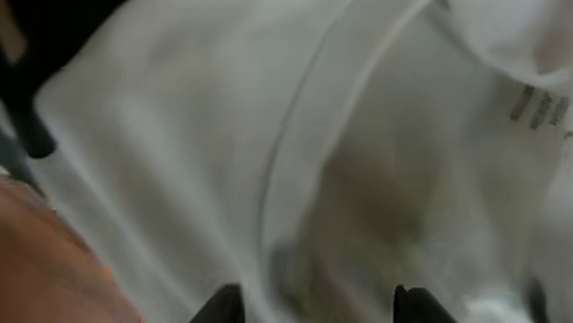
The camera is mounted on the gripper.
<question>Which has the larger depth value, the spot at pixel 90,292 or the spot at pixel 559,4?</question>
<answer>the spot at pixel 90,292</answer>
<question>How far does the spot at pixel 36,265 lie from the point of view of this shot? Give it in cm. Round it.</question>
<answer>27 cm</answer>
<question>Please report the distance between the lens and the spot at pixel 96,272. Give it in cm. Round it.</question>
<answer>24 cm</answer>
